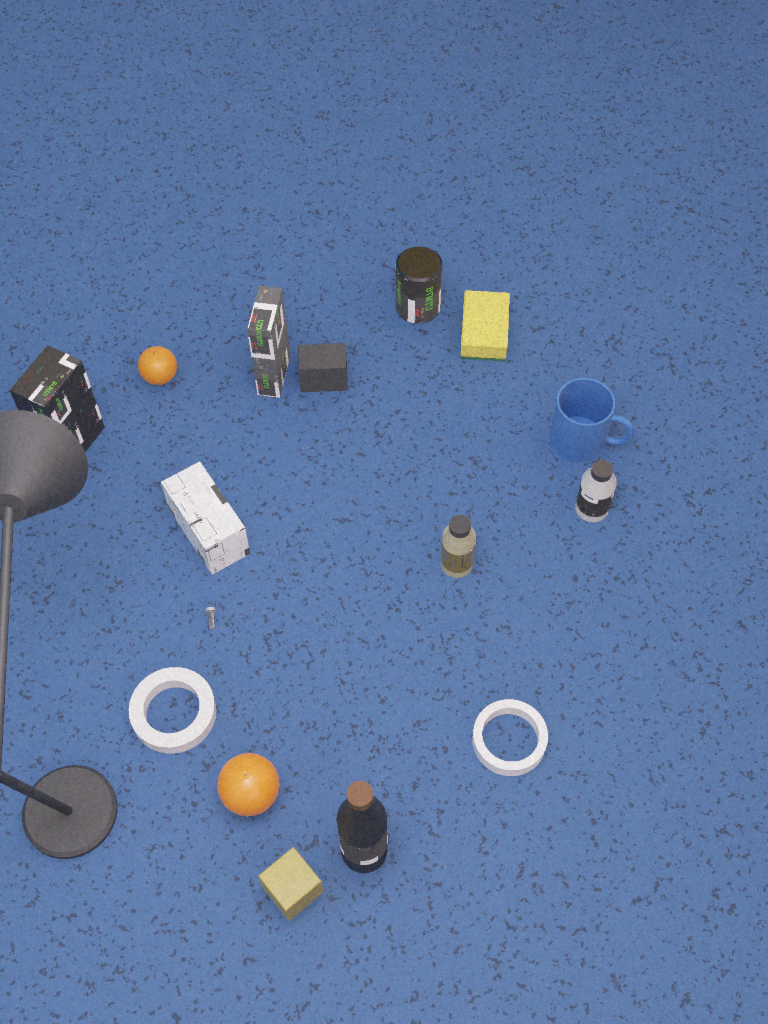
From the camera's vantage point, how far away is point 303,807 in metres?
1.65

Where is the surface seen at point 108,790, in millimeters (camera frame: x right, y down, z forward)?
(-360, 364, 1646)

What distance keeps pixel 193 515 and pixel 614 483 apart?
1.976ft

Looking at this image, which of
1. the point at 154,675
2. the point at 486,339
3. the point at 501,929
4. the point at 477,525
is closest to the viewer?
the point at 501,929

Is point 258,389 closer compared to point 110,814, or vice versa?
point 110,814

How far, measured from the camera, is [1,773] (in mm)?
1333

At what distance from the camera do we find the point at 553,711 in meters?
1.72

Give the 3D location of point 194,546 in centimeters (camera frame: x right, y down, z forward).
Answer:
(-27.7, 5.0, 184.0)

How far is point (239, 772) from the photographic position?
1.60 m

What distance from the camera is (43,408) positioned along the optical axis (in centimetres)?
177.7

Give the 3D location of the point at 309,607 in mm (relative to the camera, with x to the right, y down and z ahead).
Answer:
(-106, 136, 1798)

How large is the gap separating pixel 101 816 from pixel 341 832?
1.125 feet

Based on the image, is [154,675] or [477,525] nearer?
[154,675]

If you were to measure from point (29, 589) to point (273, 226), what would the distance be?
76.9 cm

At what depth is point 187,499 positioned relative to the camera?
1.80m

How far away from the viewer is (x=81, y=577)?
1826mm

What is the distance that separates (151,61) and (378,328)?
2.542 ft

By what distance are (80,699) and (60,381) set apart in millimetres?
450

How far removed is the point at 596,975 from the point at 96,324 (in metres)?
1.25

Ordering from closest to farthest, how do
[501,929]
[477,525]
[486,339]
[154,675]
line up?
[501,929] → [154,675] → [477,525] → [486,339]

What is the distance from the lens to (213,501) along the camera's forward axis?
179.7 centimetres

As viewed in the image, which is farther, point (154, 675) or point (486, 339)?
point (486, 339)

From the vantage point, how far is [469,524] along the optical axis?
5.686ft
